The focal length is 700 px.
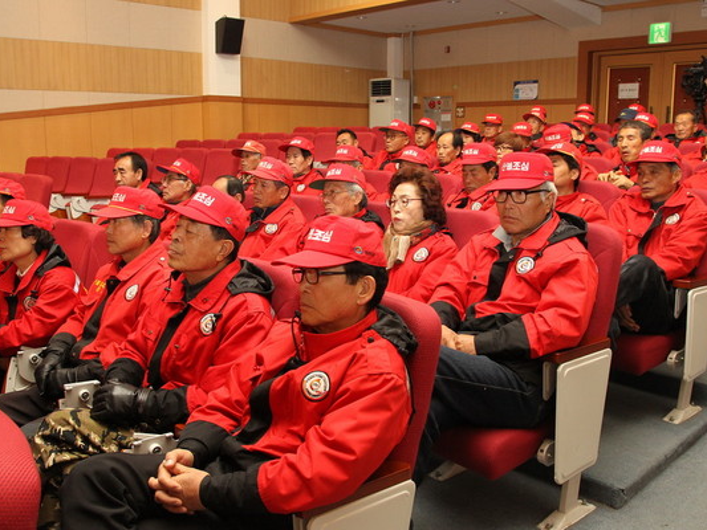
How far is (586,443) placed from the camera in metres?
2.08

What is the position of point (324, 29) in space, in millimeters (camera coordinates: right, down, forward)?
(-493, -3965, 11720)

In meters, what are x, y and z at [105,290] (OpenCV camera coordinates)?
(-0.89, 0.09, 2.49)

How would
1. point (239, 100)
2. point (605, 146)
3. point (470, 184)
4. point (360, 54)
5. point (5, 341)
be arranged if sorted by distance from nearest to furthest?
point (5, 341)
point (470, 184)
point (605, 146)
point (239, 100)
point (360, 54)

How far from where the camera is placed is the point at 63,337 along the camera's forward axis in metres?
2.39

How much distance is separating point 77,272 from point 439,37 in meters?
10.5

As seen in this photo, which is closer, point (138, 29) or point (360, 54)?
point (138, 29)

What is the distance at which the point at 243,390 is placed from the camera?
1.68 meters

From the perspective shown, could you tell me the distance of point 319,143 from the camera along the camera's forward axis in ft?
26.5

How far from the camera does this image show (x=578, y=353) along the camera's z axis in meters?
1.99

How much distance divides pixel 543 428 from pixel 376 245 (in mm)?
832

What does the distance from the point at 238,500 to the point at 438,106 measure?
11.7 metres

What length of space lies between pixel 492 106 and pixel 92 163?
275 inches

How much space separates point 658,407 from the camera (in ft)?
9.30

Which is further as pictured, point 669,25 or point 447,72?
point 447,72

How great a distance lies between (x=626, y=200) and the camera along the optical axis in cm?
321

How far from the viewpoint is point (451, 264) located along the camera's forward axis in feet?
8.15

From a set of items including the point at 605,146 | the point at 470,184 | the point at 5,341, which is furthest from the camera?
the point at 605,146

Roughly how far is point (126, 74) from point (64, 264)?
7.39 metres

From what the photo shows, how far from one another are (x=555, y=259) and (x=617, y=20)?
9.08 metres

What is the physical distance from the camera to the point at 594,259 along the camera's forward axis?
213cm

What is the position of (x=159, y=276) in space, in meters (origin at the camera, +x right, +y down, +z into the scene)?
(-0.65, 0.04, 2.31)

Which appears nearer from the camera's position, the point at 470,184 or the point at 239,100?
the point at 470,184
